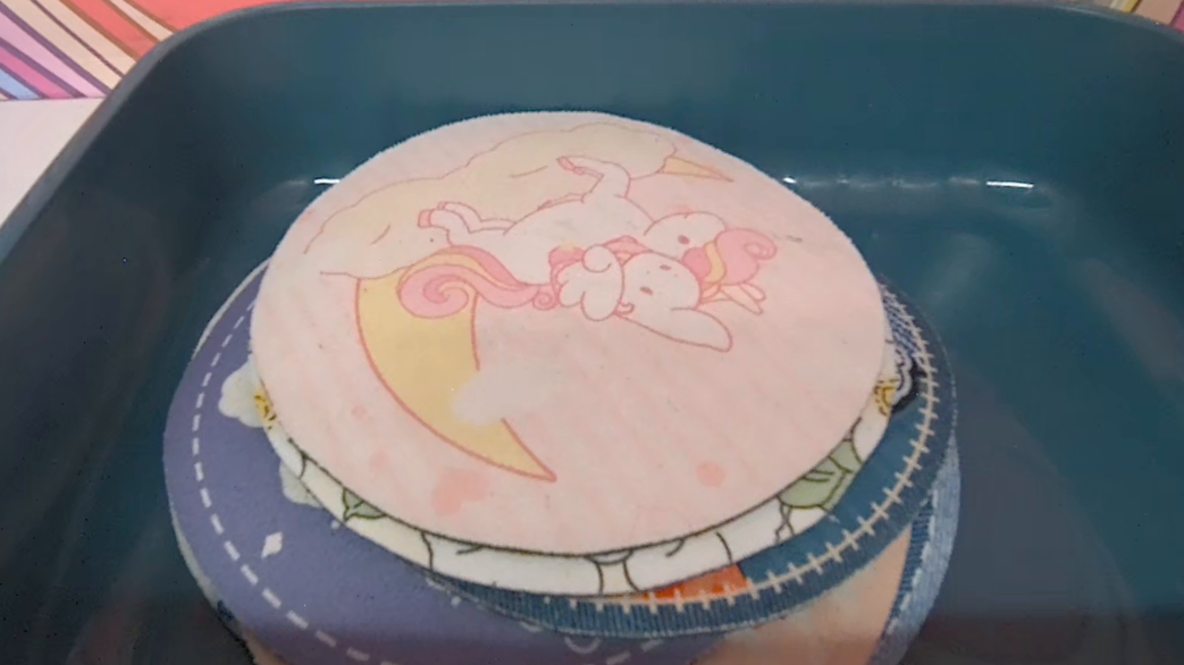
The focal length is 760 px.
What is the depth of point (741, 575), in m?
0.161
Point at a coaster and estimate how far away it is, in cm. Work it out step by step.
Location: (570, 328)
Endpoints: (271, 264), (862, 407)
Apparent span = sqrt((862 - 271)**2 + (407 - 264)**2) = 608 px
Real span ~ 16.6 cm
Distance from the camera = focal length * real span / apparent span = 760 * 16.6 / 608 = 20.8 cm
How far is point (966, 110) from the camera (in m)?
0.288
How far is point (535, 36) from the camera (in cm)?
28.1
